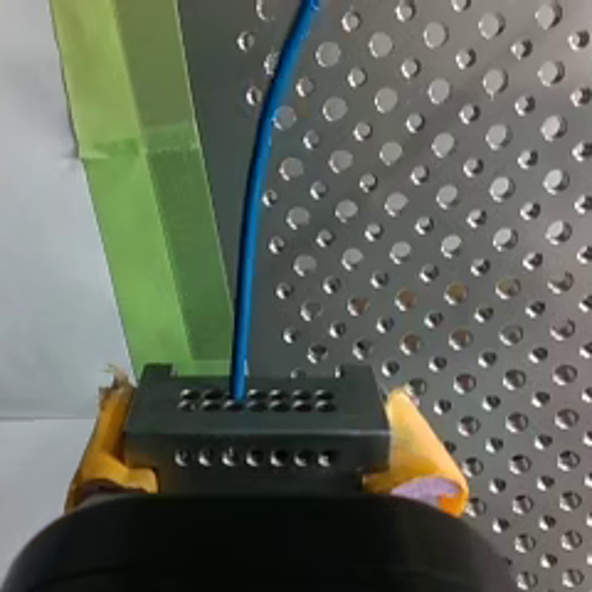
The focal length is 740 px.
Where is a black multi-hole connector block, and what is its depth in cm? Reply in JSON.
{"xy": [289, 440], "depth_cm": 11.2}
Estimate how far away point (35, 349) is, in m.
0.343
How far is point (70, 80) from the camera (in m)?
0.300
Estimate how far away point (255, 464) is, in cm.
11.3
